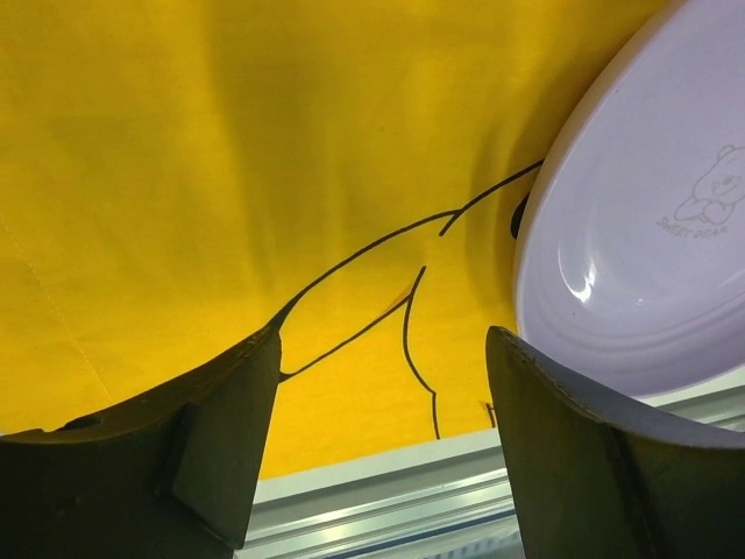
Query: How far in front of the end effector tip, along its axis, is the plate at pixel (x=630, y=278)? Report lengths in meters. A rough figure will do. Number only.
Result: 0.05
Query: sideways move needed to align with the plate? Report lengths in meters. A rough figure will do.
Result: right: 0.11
